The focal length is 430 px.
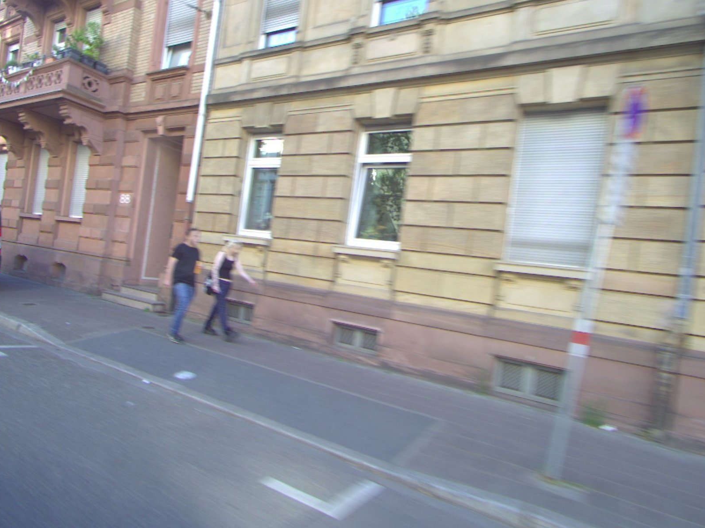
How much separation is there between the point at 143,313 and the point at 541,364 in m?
7.77

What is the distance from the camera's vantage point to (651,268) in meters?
5.19

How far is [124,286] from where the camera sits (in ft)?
34.3

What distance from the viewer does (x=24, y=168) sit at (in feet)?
44.0

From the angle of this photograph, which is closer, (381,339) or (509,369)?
(509,369)

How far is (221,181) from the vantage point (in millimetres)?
9075

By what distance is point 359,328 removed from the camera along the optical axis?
7.22 meters

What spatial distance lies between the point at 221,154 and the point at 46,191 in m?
7.01

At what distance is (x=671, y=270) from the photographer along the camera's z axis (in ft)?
16.7

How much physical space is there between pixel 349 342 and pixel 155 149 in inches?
288

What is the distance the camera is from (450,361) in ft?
20.5

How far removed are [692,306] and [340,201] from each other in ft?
16.5

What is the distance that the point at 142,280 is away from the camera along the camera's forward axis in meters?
11.0

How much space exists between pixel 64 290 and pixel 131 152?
3.97 meters

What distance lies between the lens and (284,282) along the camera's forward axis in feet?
26.3

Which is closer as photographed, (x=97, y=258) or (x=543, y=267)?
(x=543, y=267)

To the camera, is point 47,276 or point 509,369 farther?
point 47,276

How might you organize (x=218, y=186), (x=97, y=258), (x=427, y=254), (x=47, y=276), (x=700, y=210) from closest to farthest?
(x=700, y=210) < (x=427, y=254) < (x=218, y=186) < (x=97, y=258) < (x=47, y=276)

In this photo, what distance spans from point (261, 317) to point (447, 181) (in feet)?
13.5

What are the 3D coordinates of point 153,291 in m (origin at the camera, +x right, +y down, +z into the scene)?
(-4.68, 0.63, 10.19)

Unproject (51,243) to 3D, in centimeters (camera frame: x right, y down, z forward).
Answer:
(-853, -57, 1226)

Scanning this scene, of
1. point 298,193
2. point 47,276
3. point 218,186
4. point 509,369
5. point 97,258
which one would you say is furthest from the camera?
point 47,276

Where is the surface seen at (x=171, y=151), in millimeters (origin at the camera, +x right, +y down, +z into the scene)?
(-4729, -2831, 11378)
